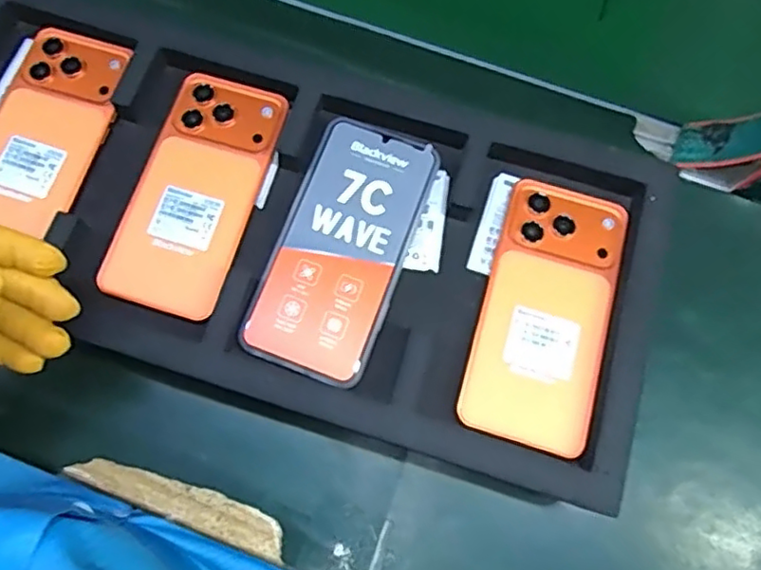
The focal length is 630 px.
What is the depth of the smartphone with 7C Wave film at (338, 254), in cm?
39.4
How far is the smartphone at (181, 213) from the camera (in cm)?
39.9
